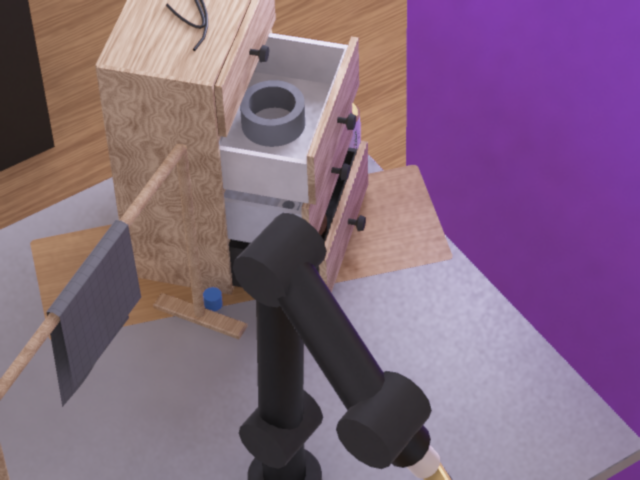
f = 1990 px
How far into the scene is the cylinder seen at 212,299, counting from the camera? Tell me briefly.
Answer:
Somewhere near 327cm.
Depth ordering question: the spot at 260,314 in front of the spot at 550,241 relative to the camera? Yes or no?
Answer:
yes
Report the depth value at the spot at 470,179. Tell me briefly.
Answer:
The spot at 470,179 sits about 376cm away.
